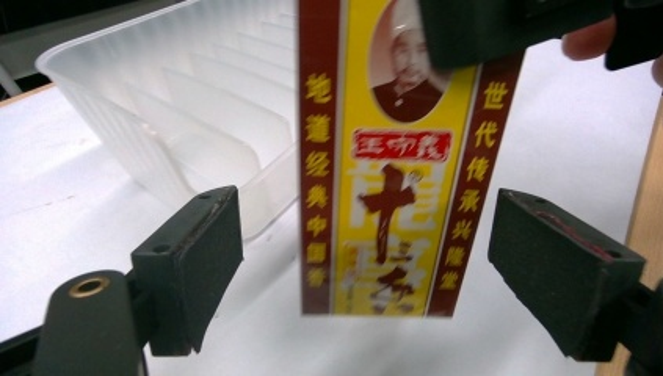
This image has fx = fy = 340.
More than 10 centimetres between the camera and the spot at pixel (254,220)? yes
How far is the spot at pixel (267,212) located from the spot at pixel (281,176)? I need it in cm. 2.5
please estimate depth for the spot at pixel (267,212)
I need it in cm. 20.5
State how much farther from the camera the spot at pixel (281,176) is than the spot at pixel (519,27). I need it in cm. 13.3
